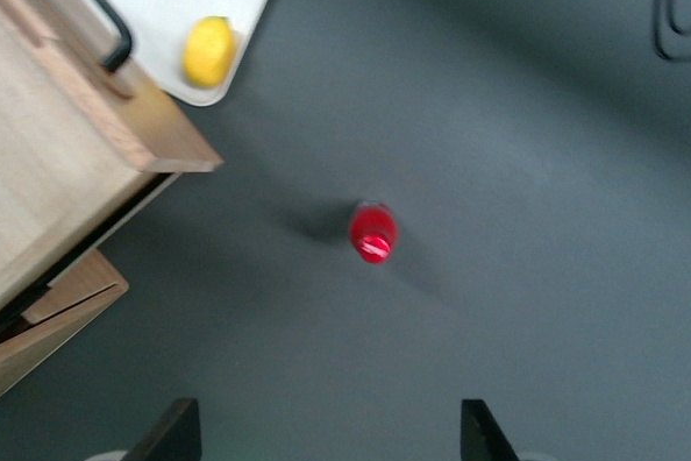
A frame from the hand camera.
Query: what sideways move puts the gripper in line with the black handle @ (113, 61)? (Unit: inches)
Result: I'd say 5.9 in to the left.
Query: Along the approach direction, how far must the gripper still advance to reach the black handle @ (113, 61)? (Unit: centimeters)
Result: Estimated 15.8 cm.
